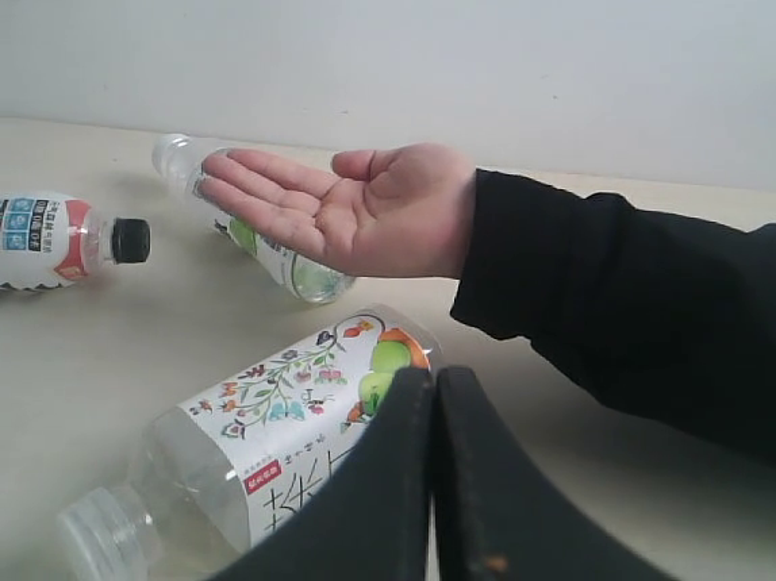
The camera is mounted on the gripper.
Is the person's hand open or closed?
The hand is open with the palm facing up.
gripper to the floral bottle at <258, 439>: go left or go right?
My answer: left.
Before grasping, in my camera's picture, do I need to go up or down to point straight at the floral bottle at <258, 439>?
Down, in the camera frame.
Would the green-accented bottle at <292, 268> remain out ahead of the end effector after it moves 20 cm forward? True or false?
true
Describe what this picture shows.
Three plastic bottles lie on a pale surface near a person's hand in a black sleeve, with a dark gripper part at the bottom of the view.
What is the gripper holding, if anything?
Nothing that can be seen
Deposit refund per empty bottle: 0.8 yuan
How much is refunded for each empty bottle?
The refund is 0.8 yuan per empty bottle.
